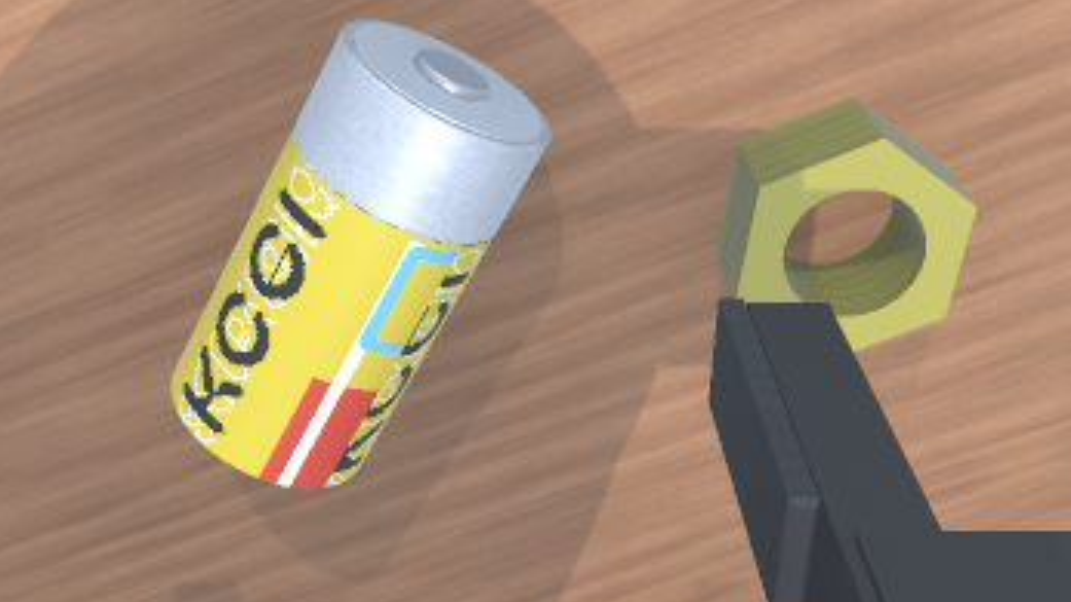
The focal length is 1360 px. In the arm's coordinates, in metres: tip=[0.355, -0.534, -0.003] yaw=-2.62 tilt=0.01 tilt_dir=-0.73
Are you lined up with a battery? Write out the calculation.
Battery: at (356, 254)
Going straight down, the gripper lands at: (364, 209)
Error right in the image ≈ -0.002 m
Error up in the image ≈ -0.005 m
Image right, in the arm's axes = (cos(yaw), sin(yaw)) = (cos(-2.62), sin(-2.62)) = (-0.867, -0.498)
Image up, in the arm's axes = (-sin(yaw), cos(yaw)) = (0.498, -0.867)
Move = error right · image right + error up · image up = -0.002 · (-0.867, -0.498) + (-0.005) · (0.498, -0.867) = (-0.001, 0.005) m
Target = tip + move = (0.355, -0.534) + (-0.001, 0.005) = (0.354, -0.529) m
Distance to move = √((-0.001)² + 0.005²) = 0.005 m
Lined up (within 0.02 m)? 0.005 < 0.02, so yes
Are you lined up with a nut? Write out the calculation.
Nut: at (878, 273)
Going straight down, the gripper lands at: (364, 209)
Error right in the image ≈ 0.062 m
Error up in the image ≈ -0.017 m
Image right, in the arm's axes = (cos(yaw), sin(yaw)) = (cos(-2.62), sin(-2.62)) = (-0.867, -0.498)
Image up, in the arm's axes = (-sin(yaw), cos(yaw)) = (0.498, -0.867)
Move = error right · image right + error up · image up = 0.062 · (-0.867, -0.498) + (-0.017) · (0.498, -0.867) = (-0.062, -0.016) m
Target = tip + move = (0.355, -0.534) + (-0.062, -0.016) = (0.293, -0.550) m
Distance to move = √((-0.062)² + (-0.016)²) = 0.064 m
Lined up (within 0.02 m)? 0.064 ≥ 0.02, so no
